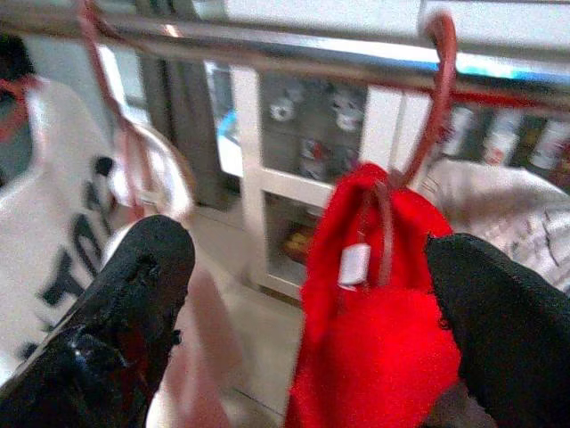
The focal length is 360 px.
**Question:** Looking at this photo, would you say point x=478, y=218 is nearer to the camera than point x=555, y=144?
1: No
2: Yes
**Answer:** 2

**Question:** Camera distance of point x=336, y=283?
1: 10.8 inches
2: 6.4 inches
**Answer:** 1

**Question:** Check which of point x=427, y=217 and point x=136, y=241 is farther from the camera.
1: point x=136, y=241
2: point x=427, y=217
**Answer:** 2

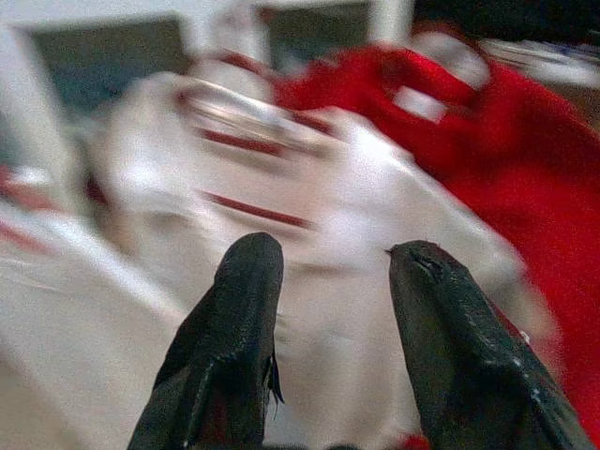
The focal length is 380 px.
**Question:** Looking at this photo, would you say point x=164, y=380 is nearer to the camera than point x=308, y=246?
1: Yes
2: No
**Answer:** 1

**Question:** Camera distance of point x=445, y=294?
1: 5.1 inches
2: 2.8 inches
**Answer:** 2

